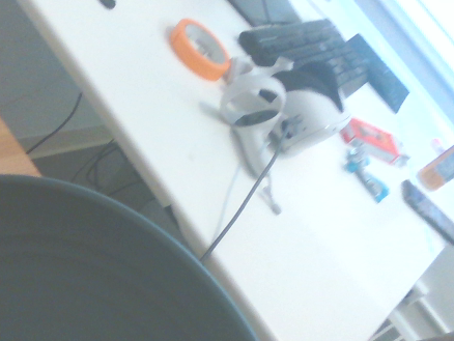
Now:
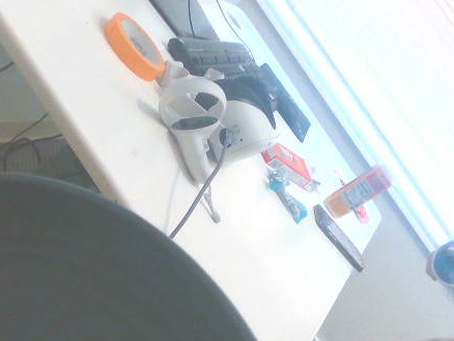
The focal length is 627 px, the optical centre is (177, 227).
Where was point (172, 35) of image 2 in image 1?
[245, 28]
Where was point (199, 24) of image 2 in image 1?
[279, 9]
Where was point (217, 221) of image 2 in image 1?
[277, 212]
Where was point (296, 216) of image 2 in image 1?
[377, 195]
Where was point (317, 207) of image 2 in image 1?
[406, 183]
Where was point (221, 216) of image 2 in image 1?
[282, 206]
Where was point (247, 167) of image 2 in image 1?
[322, 151]
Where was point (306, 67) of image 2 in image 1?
[408, 30]
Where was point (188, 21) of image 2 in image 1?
[263, 9]
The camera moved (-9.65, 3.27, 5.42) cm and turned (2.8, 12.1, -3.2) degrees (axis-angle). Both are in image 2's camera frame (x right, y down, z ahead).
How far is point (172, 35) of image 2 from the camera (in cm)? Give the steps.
Match in image 1: (245, 28)
Lens distortion: small
Corrected for the turn = (245, 28) rotated by (-2.8, -12.1, 3.2) degrees = (122, 62)
Parallax in x = 122 - 172 = -50 px
Pixels from centre = 122 - 177 = -55 px
Depth = (focal length * move right - pixels from centre * move ahead) / parallax = (627 * (-9.65) - (-55) * 5.42) / (-50) = (-6050.55 - (-298.1)) / (-50) = -5752.45 / (-50) = 115.0 cm
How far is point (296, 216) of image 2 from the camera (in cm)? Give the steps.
Match in image 1: (377, 195)
Lens distortion: small
Corrected for the turn = (377, 195) rotated by (-2.8, -12.1, 3.2) degrees = (239, 234)
Parallax in x = 239 - 296 = -57 px
Pixels from centre = 239 - 177 = 62 px
Depth = (focal length * move right - pixels from centre * move ahead) / parallax = (627 * (-9.65) - 62 * 5.42) / (-57) = (-6050.55 - 336.04) / (-57) = -6386.59 / (-57) = 112.0 cm
